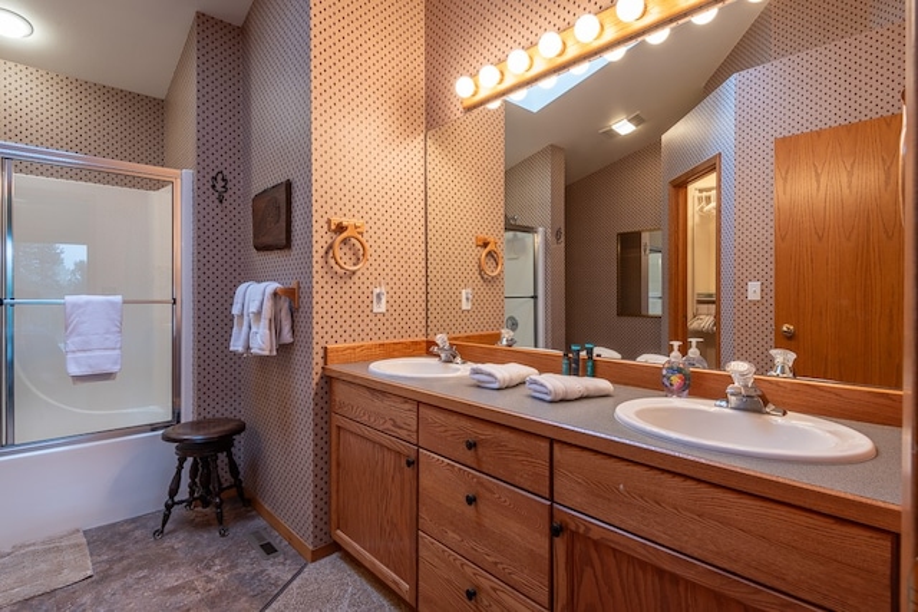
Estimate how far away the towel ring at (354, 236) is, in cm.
201.4
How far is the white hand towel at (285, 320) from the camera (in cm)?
206.8
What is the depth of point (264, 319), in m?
2.009
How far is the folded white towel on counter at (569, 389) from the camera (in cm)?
133.4
